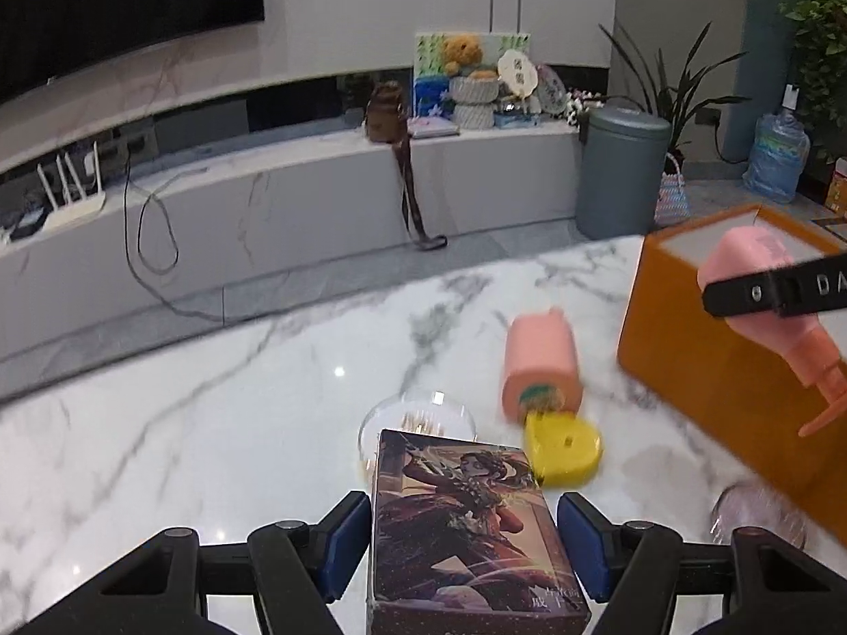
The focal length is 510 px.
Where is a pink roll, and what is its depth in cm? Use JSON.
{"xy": [541, 379], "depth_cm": 34.0}
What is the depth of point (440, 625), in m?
0.101
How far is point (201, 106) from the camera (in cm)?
119.6
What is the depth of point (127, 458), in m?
0.332
